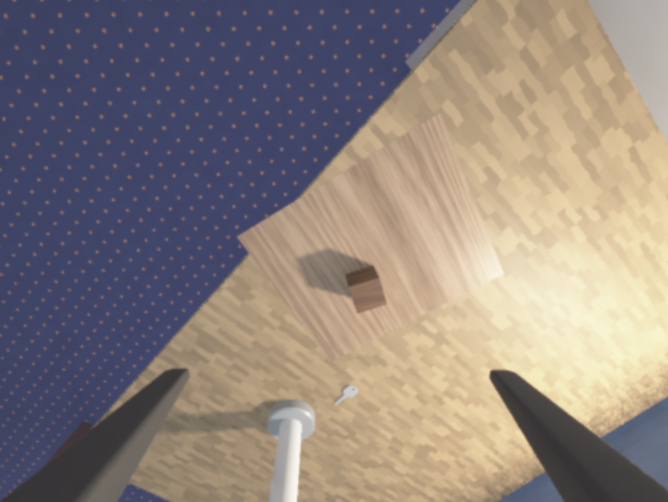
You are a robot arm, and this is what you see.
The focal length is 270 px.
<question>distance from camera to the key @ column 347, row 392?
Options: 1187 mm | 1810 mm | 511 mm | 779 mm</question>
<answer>511 mm</answer>
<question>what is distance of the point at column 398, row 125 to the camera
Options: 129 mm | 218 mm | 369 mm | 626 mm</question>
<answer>369 mm</answer>
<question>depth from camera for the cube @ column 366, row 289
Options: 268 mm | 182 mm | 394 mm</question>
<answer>394 mm</answer>
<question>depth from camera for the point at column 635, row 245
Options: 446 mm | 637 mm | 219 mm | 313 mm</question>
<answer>446 mm</answer>
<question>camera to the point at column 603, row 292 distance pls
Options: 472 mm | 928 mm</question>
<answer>472 mm</answer>
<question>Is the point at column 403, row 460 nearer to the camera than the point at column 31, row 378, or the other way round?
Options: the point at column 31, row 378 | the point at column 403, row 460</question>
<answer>the point at column 403, row 460</answer>
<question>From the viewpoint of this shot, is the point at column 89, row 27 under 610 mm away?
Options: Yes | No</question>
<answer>No</answer>
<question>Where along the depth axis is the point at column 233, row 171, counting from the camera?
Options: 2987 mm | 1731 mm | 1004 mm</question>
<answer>1004 mm</answer>
